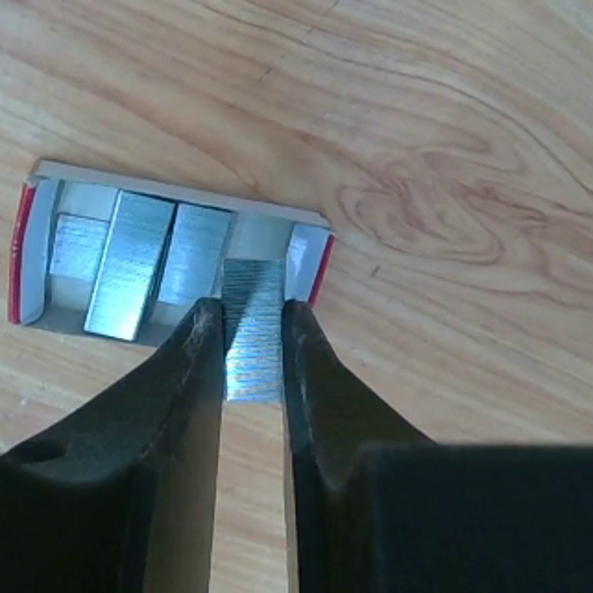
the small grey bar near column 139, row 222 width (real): 1.2 cm
